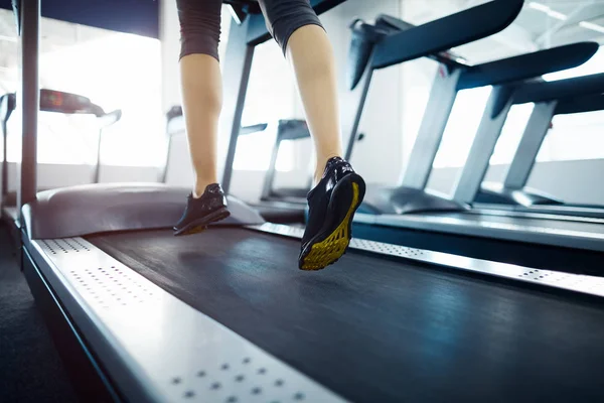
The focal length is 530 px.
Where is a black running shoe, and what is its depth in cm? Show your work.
Location: (330, 215)
Endpoints: (314, 269), (347, 162)
Apparent span = sqrt((347 - 314)**2 + (269 - 162)**2) = 112 px
Actual span ~ 22.4 cm
Depth = focal length * actual span / apparent span = 530 * 22.4 / 112 = 106.0 cm
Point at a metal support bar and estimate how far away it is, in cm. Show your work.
Location: (235, 92)
Endpoints: (227, 192), (247, 19)
Apparent span = sqrt((247 - 227)**2 + (192 - 19)**2) = 174 px
Actual span ~ 69.1 cm
Depth = focal length * actual span / apparent span = 530 * 69.1 / 174 = 210.5 cm
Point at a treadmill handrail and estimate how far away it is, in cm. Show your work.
Location: (526, 65)
Endpoints: (458, 83), (597, 48)
Apparent span = sqrt((597 - 458)**2 + (83 - 48)**2) = 143 px
Actual span ~ 59.1 cm
Depth = focal length * actual span / apparent span = 530 * 59.1 / 143 = 219.0 cm
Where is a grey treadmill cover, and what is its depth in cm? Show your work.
Location: (117, 210)
Endpoints: (22, 212), (254, 210)
Apparent span = sqrt((254 - 22)**2 + (212 - 210)**2) = 232 px
Actual span ~ 73.3 cm
Depth = focal length * actual span / apparent span = 530 * 73.3 / 232 = 167.5 cm
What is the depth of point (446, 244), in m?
1.805
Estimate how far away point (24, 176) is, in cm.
168.5
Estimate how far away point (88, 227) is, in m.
1.573
